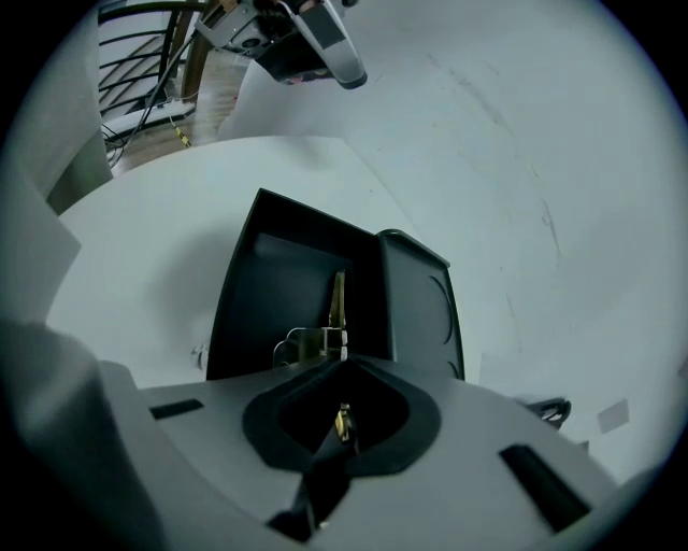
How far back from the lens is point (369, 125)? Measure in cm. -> 29.8 centimetres
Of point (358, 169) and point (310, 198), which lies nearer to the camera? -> point (310, 198)
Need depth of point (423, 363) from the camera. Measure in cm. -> 13.6 centimetres
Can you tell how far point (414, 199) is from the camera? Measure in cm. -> 35.0 centimetres
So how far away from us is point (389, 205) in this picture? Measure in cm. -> 35.2 centimetres
